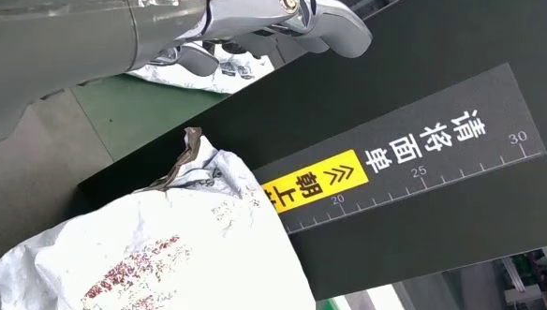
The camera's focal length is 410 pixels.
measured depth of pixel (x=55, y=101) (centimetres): 28.8
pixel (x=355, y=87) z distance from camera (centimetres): 19.1
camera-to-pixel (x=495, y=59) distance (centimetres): 16.7
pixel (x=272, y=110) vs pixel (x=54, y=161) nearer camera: pixel (x=272, y=110)
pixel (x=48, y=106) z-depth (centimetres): 28.1
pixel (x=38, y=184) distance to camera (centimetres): 25.4
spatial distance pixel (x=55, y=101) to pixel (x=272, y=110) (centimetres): 17.8
